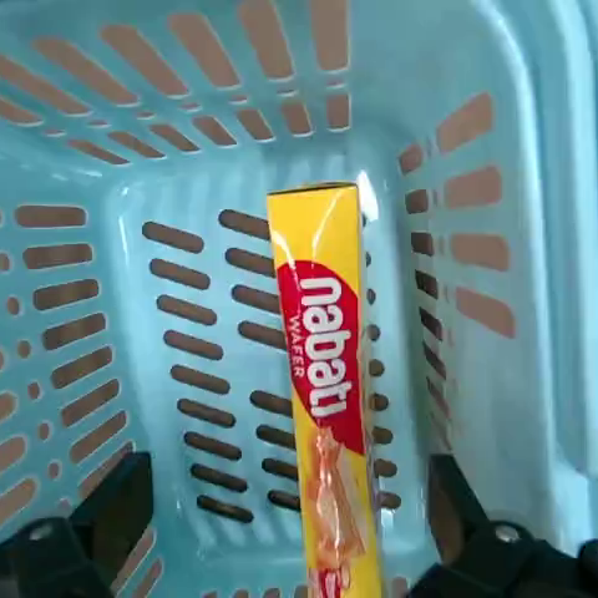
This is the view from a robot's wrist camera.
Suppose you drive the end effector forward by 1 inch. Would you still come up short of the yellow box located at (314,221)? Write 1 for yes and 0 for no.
1
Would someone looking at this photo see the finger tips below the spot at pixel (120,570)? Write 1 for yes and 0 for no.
0
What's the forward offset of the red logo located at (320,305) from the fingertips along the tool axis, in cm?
3.6
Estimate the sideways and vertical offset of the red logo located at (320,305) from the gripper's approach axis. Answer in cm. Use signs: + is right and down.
(0.8, -4.6)
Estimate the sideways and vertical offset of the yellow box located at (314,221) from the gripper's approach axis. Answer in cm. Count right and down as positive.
(0.6, -7.9)
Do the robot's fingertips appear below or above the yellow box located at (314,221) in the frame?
below
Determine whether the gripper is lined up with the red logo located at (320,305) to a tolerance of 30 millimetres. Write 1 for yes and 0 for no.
0
